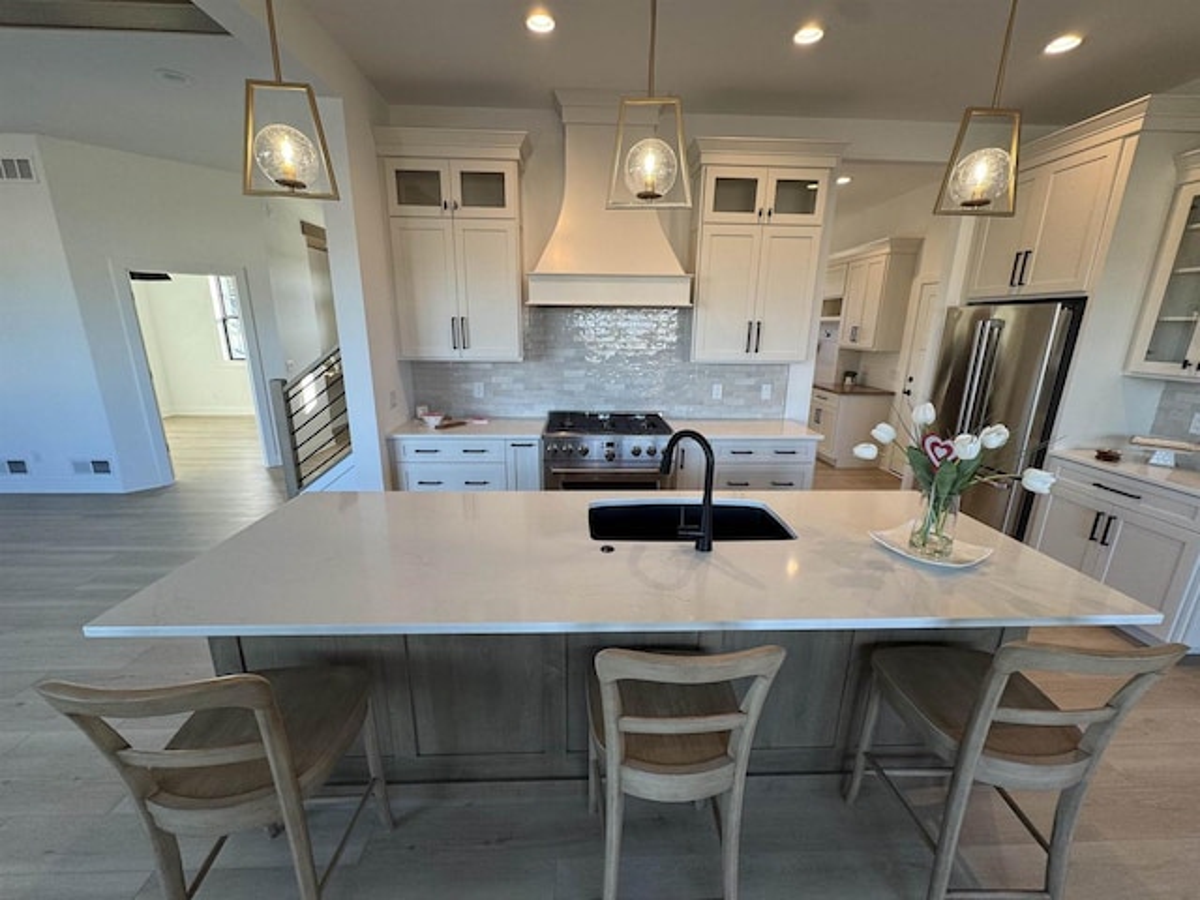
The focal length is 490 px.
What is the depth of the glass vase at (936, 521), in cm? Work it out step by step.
Opposite edges: (937, 491), (928, 559)
Physical span ≈ 21.4 cm
Span in the image = √((937 − 928)² + (559 − 491)²) = 69 px
Depth = focal length × physical span ÷ span in the image = 490 × 21.4 ÷ 69 = 152.0 cm
